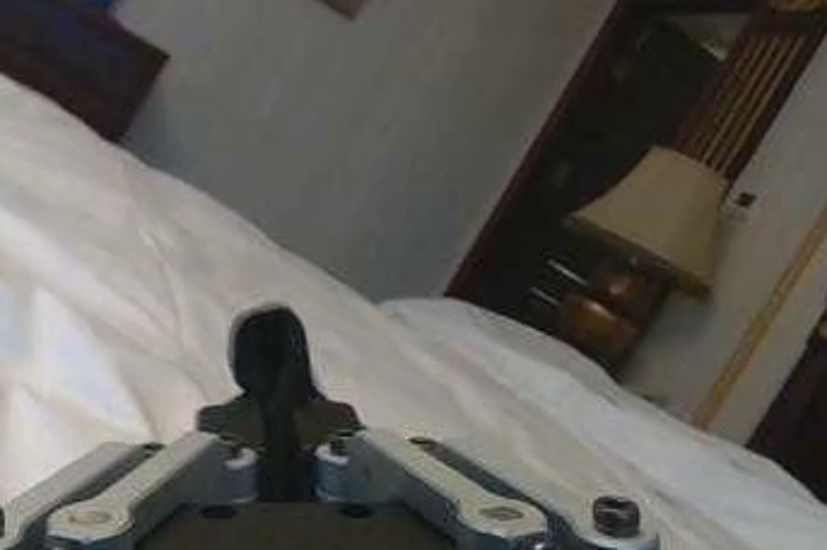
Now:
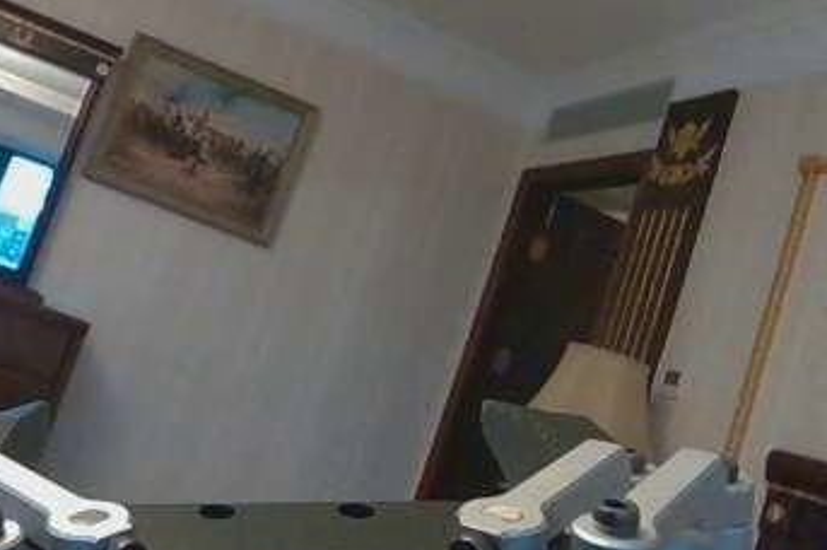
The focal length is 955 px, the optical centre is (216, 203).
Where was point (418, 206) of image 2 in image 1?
[511, 3]
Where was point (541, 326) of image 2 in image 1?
[609, 144]
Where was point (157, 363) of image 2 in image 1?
[223, 114]
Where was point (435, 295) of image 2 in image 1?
[508, 97]
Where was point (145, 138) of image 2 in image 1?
out of view
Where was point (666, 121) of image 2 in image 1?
out of view
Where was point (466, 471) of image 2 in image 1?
[504, 270]
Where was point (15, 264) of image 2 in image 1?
out of view
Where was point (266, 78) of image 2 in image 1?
out of view
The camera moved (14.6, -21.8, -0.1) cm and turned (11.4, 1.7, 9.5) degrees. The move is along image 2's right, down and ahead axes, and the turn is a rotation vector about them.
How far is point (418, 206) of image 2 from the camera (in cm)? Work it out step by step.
In image 1: (511, 3)
Lens distortion: small
With the camera's turn undone = (511, 3) rotated by (-11.4, -1.7, -9.5) degrees = (453, 154)
Parallax in y = 154 - 206 = -52 px
Pixels from centre = 154 - 203 = -49 px
Depth = (focal length * move down - pixels from centre * move ahead) / parallax = (955 * (-21.8) - (-49) * (-0.1)) / (-52) = (-20819 - 4.9) / (-52) = -20823.9 / (-52) = 400.5 cm
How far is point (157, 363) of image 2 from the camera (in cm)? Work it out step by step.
In image 1: (223, 114)
Lens distortion: small
With the camera's turn undone = (223, 114) rotated by (-11.4, -1.7, -9.5) degrees = (196, 306)
Parallax in y = 306 - 363 = -57 px
Pixels from centre = 306 - 203 = 103 px
Depth = (focal length * move down - pixels from centre * move ahead) / parallax = (955 * (-21.8) - 103 * (-0.1)) / (-57) = (-20819 - (-10.3)) / (-57) = -20808.7 / (-57) = 365.1 cm
